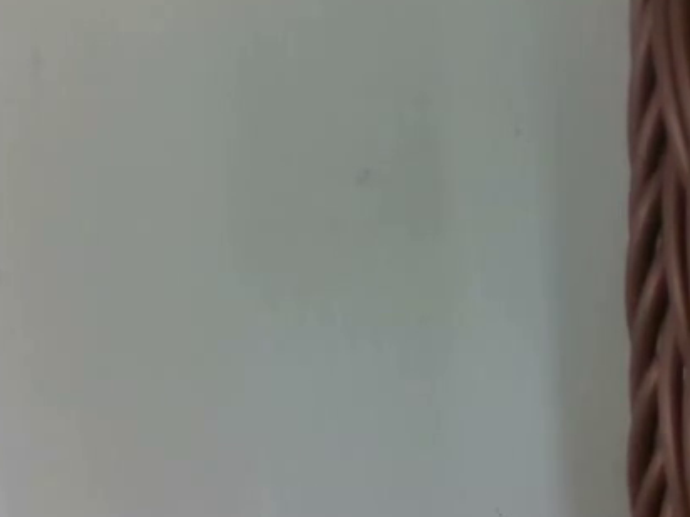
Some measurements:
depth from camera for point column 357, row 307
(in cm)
It's about 23.9 cm away.
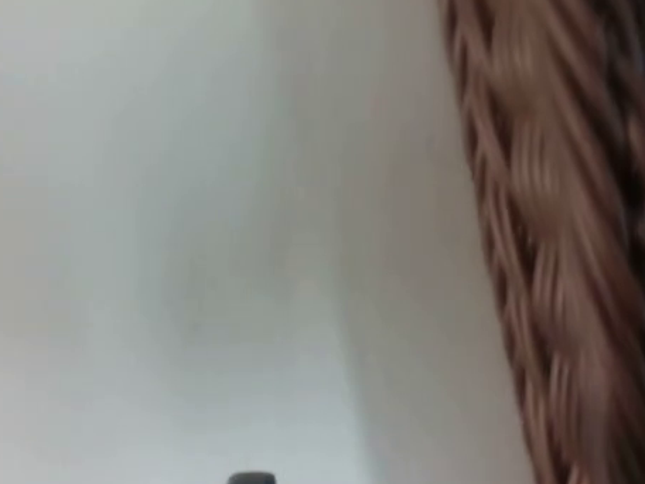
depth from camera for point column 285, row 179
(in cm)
It's about 18.5 cm away.
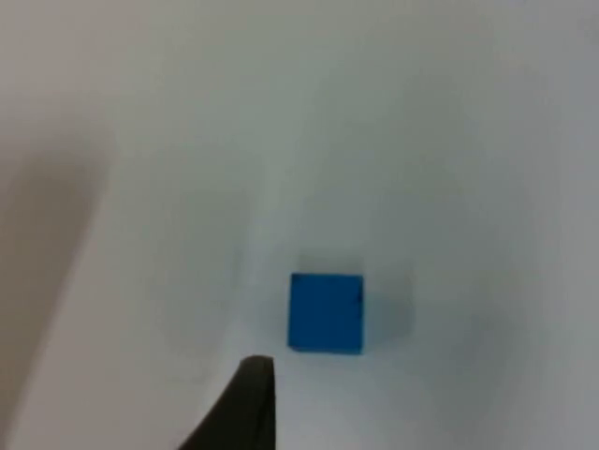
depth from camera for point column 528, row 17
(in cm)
It's about 49.2 cm away.
